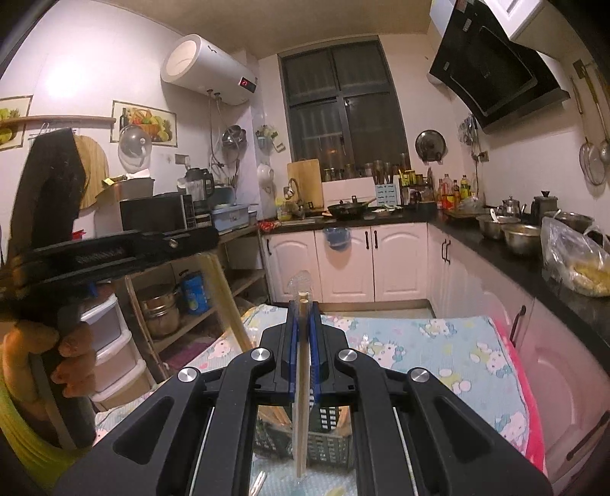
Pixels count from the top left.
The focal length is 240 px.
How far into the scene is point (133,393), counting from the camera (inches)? 26.9in
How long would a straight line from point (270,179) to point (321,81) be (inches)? 49.0in
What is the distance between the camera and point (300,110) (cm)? 217.2cm
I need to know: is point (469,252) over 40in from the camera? no
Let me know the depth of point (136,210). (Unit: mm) 796mm
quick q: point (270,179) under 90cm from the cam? no
